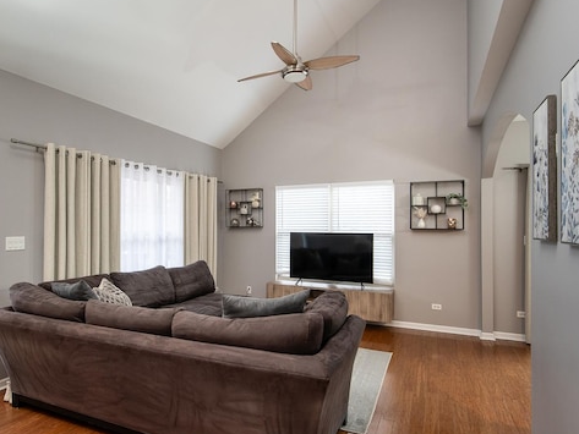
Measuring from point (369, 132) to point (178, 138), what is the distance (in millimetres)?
3043

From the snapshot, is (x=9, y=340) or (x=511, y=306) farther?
(x=511, y=306)

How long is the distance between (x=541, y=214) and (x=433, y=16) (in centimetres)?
450

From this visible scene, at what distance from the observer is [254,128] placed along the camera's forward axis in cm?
661

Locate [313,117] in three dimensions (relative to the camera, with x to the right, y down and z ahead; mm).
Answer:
(378, -1666, 6198)

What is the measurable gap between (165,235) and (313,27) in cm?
377

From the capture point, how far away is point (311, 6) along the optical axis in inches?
192

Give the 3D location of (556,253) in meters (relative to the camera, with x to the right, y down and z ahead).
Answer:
(1.33, 0.19, 1.97)

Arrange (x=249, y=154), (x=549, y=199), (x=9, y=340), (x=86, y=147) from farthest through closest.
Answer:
(x=249, y=154) → (x=86, y=147) → (x=9, y=340) → (x=549, y=199)

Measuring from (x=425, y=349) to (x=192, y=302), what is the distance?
299 centimetres

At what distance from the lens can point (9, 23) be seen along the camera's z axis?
117 inches

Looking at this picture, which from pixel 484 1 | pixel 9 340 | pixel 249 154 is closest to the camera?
pixel 9 340

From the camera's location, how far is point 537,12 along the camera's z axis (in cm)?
228

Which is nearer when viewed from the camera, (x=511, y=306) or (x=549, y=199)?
(x=549, y=199)

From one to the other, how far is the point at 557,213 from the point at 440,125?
3900mm

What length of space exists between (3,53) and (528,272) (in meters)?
6.35

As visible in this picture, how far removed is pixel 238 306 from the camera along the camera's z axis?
7.90ft

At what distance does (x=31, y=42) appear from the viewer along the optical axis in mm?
3220

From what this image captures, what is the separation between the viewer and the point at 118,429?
2442 millimetres

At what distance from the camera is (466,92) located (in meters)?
5.36

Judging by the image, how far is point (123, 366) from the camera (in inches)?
89.4

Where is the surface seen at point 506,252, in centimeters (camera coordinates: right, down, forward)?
(286, 48, 515)

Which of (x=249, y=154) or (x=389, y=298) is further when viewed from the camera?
(x=249, y=154)
